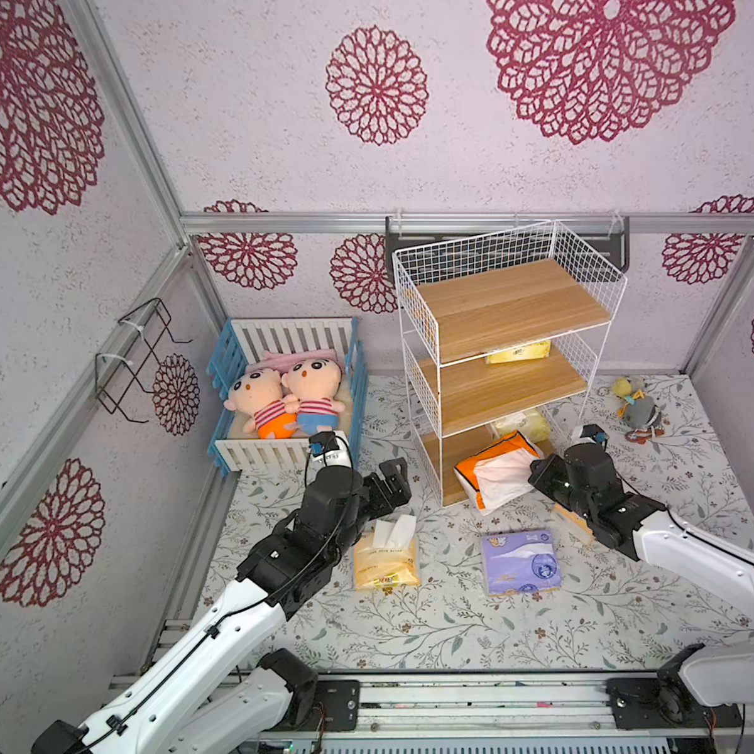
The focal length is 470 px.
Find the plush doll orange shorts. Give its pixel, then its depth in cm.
(259, 395), 102.0 cm
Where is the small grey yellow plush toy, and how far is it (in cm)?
(639, 411), 108.6 cm
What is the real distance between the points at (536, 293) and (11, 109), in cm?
75.8
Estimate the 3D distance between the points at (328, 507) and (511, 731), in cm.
50.0
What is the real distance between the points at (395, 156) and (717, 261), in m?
0.742
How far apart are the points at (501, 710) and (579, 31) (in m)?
1.090
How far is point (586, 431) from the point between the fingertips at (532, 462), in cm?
12.7
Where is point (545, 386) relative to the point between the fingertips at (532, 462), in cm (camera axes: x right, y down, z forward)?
2.0, -14.1, -1.7
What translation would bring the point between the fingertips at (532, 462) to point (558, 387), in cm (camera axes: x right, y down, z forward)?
4.5, -13.9, -1.6
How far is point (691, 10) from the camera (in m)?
0.714
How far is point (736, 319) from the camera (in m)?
1.098
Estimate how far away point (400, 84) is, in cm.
78.1
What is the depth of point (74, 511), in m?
0.710
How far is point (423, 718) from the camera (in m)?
0.751
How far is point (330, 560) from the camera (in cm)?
55.3
